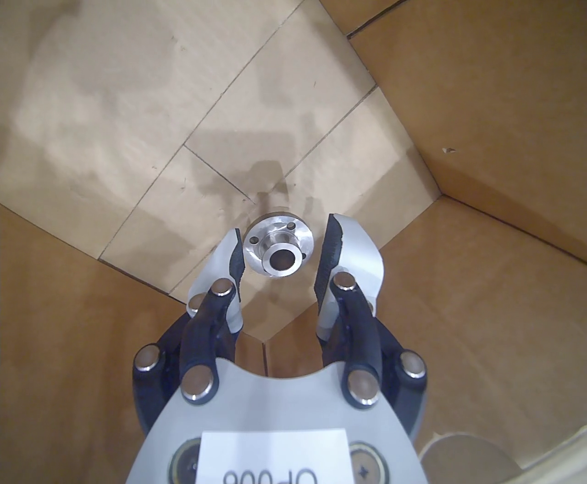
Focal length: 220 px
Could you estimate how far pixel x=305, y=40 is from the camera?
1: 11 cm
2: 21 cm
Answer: 1
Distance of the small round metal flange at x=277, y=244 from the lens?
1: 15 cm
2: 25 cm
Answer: 1
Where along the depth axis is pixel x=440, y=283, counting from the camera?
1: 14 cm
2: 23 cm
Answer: 1
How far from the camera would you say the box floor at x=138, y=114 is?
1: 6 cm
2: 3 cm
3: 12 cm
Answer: 3
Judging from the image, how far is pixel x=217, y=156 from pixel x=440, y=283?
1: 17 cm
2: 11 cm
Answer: 1
